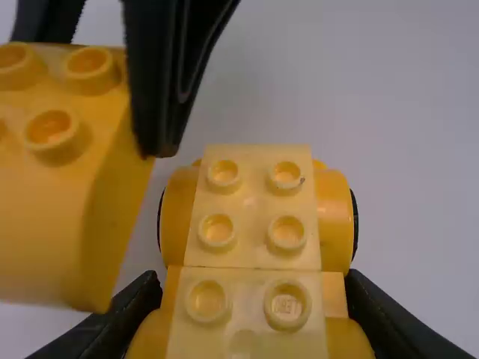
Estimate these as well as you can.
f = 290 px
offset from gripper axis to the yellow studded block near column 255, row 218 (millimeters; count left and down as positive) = -2, -34
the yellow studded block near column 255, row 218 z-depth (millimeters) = 70
